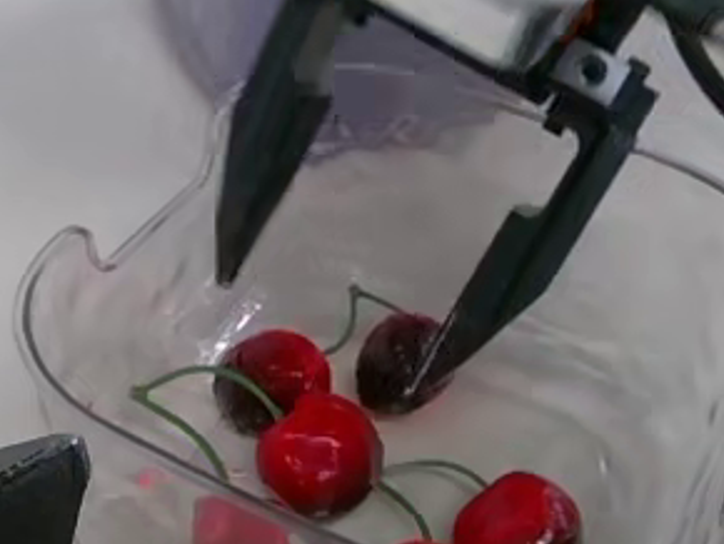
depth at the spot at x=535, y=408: 0.287 m
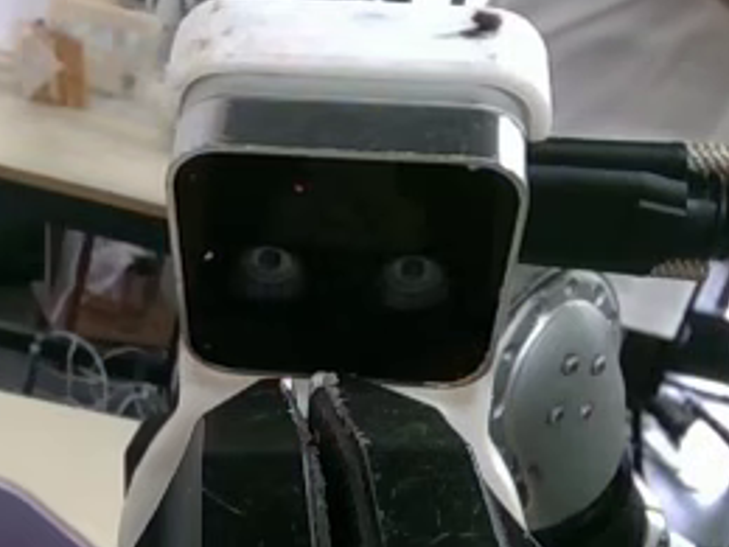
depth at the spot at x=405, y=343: 0.144 m
